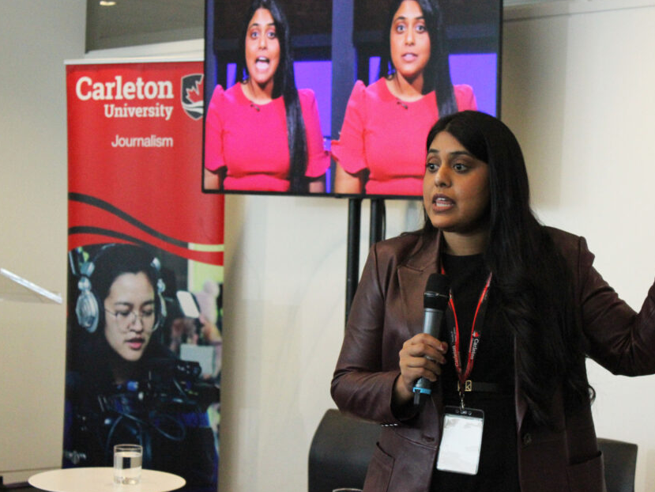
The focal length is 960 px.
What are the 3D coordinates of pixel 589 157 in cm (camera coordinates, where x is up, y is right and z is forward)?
(36, 107, 391)

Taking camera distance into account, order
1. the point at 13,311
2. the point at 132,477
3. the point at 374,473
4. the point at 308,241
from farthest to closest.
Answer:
the point at 13,311 → the point at 308,241 → the point at 132,477 → the point at 374,473

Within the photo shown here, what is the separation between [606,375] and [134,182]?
2.76m

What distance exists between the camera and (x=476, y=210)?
5.97ft

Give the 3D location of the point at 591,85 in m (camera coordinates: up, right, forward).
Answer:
(0.65, 1.08, 3.92)

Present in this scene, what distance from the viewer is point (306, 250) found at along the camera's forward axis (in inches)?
200

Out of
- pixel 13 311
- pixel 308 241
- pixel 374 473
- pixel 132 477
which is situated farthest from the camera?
pixel 13 311

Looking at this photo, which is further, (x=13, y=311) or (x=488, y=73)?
(x=13, y=311)

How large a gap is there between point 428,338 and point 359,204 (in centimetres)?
276

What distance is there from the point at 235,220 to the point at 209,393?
0.99 m

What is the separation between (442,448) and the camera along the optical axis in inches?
68.8

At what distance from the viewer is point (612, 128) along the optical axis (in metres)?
3.86

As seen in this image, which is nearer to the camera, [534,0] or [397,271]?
[397,271]

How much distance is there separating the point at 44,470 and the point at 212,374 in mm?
1780

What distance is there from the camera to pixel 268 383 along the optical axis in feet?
17.3

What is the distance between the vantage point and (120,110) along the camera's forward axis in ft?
17.4

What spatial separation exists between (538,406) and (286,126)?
2.80 metres

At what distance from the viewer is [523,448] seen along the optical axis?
1707 millimetres

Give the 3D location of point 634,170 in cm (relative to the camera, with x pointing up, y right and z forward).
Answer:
(30, 121, 379)

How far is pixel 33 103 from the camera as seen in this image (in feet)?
20.5

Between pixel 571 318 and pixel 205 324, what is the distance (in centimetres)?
349

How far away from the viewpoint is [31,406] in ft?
20.3

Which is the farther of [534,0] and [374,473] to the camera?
[534,0]
